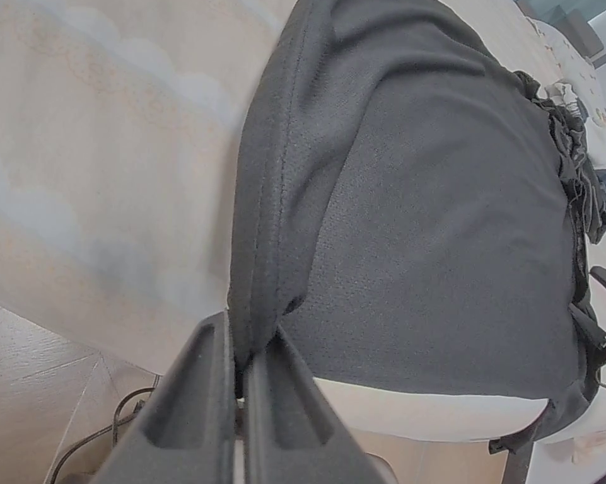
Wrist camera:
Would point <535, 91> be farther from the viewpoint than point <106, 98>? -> Yes.
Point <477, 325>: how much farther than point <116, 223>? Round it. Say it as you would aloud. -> Twelve centimetres.
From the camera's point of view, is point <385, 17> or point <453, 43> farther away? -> Point <453, 43>.
